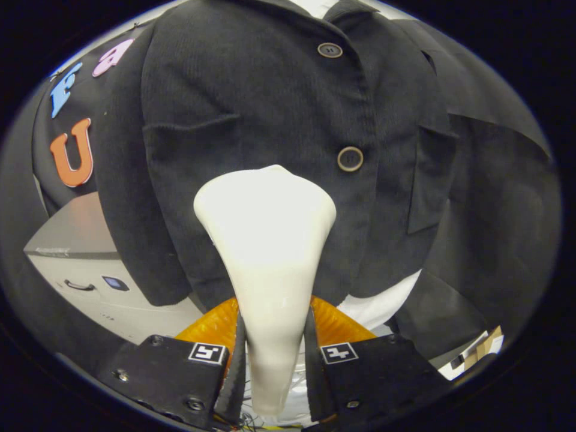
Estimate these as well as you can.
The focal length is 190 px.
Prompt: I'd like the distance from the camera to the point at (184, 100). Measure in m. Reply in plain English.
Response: About 0.101 meters.

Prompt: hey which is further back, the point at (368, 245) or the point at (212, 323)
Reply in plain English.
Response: I'd go with the point at (368, 245).

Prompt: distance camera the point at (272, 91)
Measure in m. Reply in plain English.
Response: 0.114 meters or so.

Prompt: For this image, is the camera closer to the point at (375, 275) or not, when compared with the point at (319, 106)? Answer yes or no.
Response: no

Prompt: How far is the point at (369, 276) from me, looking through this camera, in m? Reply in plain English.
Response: Maybe 0.207 meters.

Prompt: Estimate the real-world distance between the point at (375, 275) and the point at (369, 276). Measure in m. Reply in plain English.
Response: 0.009 meters

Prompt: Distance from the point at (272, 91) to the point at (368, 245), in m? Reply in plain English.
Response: Around 0.188 meters.

